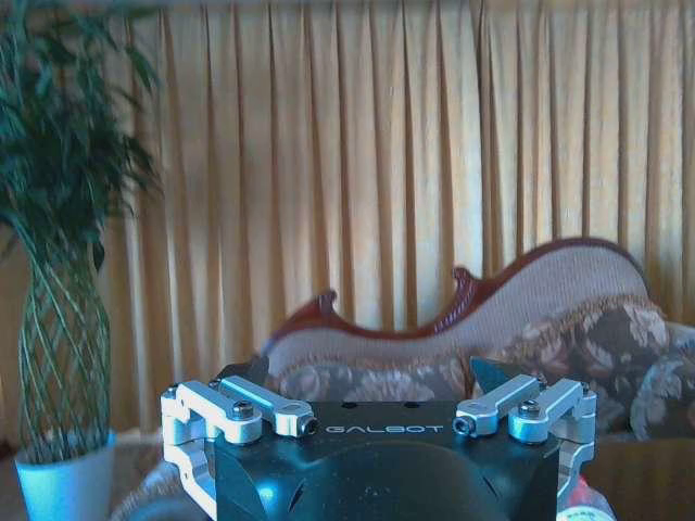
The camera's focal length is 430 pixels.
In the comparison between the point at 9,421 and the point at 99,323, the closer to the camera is the point at 99,323.
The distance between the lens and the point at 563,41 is 2.29 metres.
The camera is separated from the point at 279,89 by 2.25 metres.
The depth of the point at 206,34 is 2.21 metres.
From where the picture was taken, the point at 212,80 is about 2.23 metres away.
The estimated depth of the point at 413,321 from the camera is 2.32 metres.
